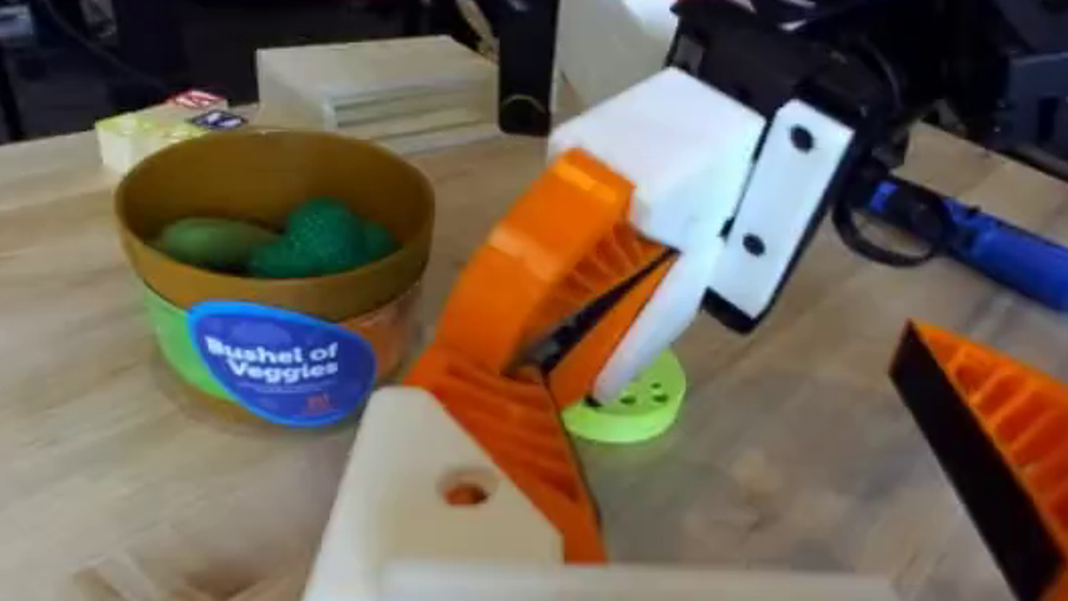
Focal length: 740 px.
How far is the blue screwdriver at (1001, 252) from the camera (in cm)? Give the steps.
Real span ≈ 4.1 cm
Endpoints: (991, 275), (1013, 228)
Span in pixels = sqrt((1013 - 991)^2 + (275 - 228)^2) = 52 px
Distance = focal length * real span / span in pixels = 740 * 4.1 / 52 = 58.3 cm
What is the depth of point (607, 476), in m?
0.370
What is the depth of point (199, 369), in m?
0.327
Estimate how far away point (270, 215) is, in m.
0.414
